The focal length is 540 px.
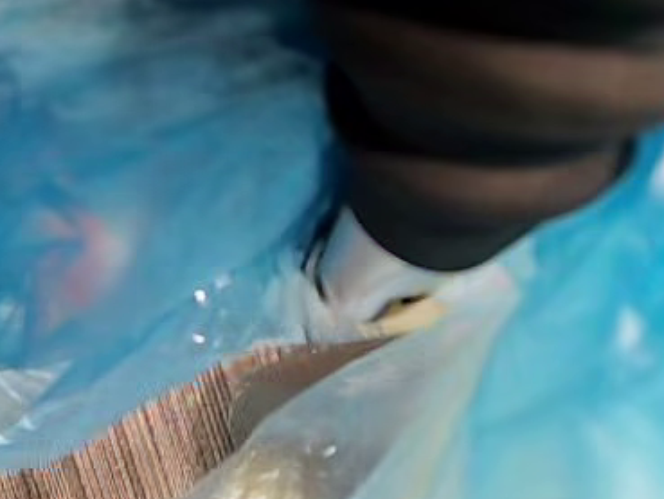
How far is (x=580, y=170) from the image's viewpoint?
0.066 metres

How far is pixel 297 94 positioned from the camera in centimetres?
7.1

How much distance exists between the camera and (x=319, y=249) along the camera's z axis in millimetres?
86

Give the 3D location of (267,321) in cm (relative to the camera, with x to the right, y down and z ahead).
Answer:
(-1.2, 1.3, 9.8)

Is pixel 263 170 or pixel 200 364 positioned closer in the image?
pixel 263 170

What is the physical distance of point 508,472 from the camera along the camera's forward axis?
0.581 ft

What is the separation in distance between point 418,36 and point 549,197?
26 mm

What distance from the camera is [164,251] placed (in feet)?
0.255

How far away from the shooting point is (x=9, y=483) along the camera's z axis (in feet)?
1.687

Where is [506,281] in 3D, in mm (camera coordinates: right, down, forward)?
(44, 8, 145)

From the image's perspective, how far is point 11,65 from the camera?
68 millimetres

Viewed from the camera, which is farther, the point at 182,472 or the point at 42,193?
the point at 182,472

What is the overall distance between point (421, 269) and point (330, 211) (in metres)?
0.016

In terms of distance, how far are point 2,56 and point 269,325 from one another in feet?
0.198

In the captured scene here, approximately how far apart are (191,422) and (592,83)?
609 millimetres

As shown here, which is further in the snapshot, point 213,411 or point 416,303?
point 213,411

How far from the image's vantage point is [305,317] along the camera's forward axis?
0.333 ft
